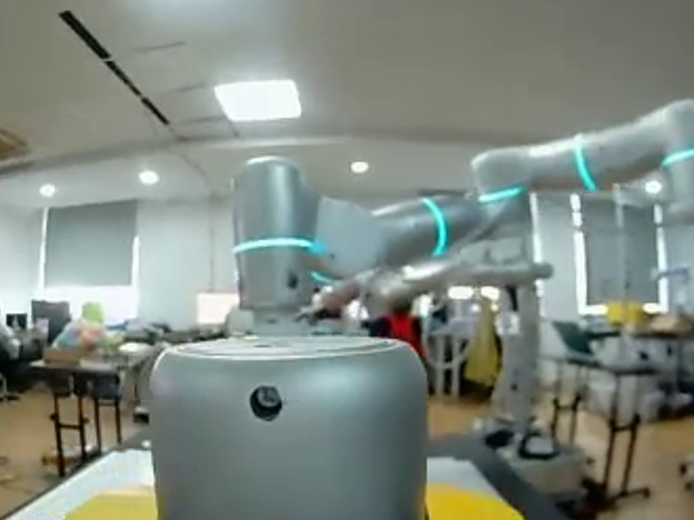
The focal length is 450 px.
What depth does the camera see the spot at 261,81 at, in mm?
3034 millimeters
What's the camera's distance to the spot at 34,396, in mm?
3987 millimeters
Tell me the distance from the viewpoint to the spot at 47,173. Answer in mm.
3896 millimeters
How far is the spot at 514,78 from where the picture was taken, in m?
2.971 meters
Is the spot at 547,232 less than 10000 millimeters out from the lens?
yes
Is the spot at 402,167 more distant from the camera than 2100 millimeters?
yes
